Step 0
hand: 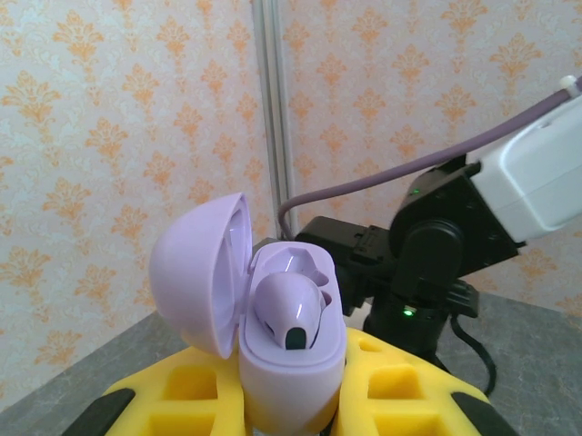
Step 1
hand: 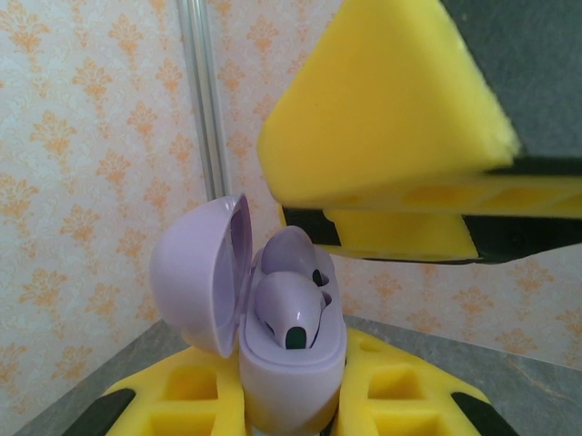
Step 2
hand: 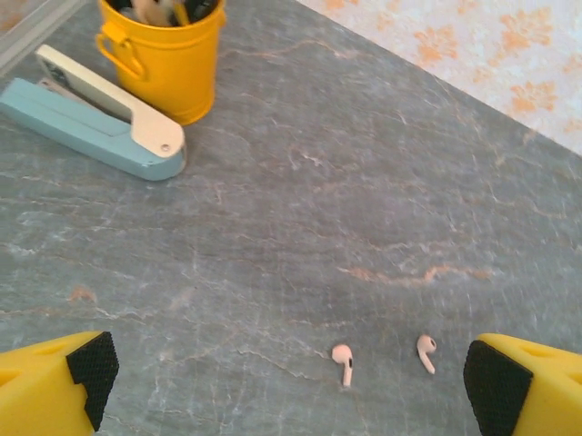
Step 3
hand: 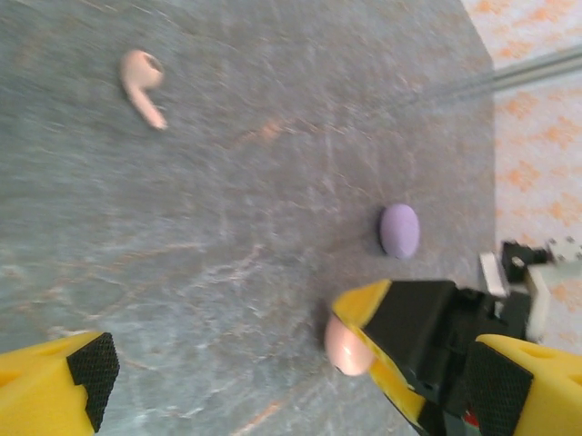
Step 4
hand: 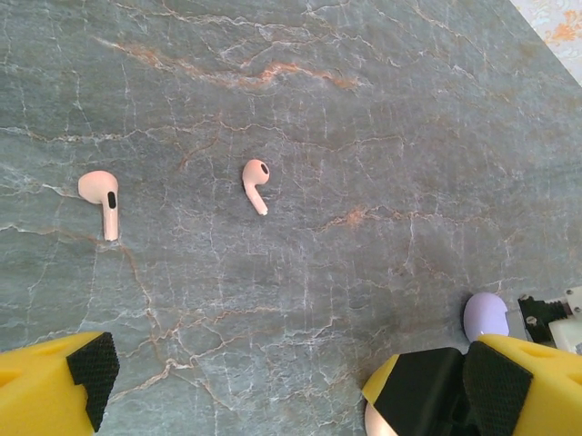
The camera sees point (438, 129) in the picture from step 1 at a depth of 4 centimeters.
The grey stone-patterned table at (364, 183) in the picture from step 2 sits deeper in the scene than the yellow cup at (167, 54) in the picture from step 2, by 12 centimeters.
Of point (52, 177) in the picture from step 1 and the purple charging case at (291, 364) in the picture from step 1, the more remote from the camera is point (52, 177) in the picture from step 1.
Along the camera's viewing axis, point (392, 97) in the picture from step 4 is 29 centimeters out.
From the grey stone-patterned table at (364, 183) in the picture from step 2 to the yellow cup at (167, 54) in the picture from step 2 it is 23 centimeters.
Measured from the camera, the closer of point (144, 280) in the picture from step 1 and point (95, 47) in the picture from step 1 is point (95, 47) in the picture from step 1.
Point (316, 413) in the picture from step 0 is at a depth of 6 centimeters.
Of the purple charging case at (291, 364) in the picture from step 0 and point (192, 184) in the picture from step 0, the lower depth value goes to the purple charging case at (291, 364) in the picture from step 0.
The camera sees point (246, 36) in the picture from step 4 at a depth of 22 centimeters.
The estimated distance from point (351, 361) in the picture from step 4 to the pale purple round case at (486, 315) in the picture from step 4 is 14 centimeters.
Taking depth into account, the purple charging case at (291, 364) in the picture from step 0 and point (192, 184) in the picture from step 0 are 58 centimeters apart.
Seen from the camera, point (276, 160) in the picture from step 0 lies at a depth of 76 centimeters.
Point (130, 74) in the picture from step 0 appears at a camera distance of 49 centimeters.
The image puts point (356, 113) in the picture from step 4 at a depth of 27 centimeters.
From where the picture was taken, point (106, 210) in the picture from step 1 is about 53 centimeters away.
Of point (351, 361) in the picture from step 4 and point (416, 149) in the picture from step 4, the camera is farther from point (416, 149) in the picture from step 4.
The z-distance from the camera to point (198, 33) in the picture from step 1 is 60 centimeters.
